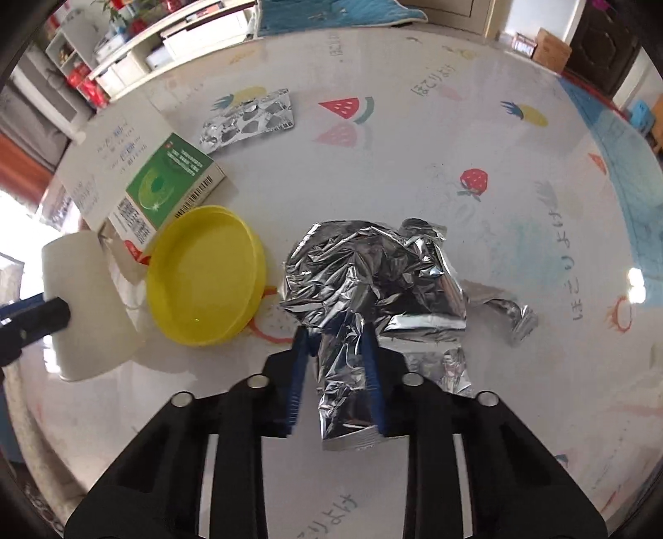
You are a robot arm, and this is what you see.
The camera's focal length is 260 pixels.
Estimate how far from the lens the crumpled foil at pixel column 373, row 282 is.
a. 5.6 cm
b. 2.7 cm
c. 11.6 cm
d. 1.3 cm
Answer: c
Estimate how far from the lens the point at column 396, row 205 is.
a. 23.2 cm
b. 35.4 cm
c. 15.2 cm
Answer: c
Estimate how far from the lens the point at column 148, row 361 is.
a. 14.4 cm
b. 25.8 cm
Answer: a
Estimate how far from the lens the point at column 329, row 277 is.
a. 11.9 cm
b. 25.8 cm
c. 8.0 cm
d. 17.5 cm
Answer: a
